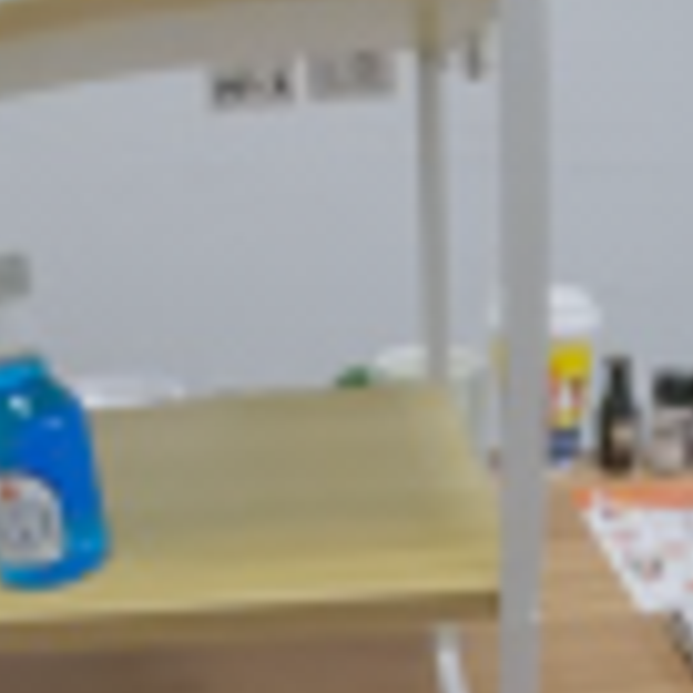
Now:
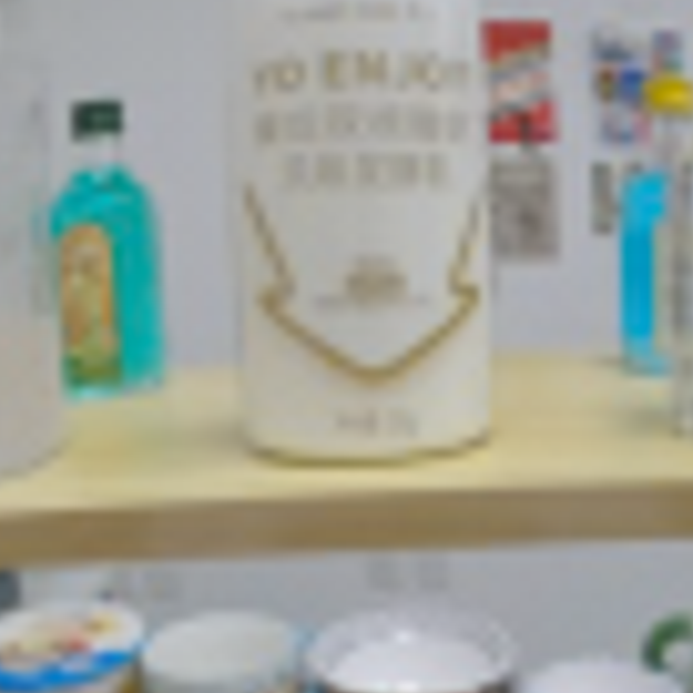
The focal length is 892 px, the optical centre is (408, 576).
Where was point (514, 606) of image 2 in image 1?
hidden
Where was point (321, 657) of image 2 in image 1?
hidden
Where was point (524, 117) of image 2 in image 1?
out of view
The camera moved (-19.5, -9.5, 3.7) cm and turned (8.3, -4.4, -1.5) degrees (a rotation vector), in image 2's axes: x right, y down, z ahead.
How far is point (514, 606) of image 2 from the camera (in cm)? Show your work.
In image 1: hidden, so can't triangulate
Estimated depth ~ 216.3 cm
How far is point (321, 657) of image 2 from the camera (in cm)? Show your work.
In image 1: hidden, so can't triangulate
Estimated depth ~ 65.7 cm
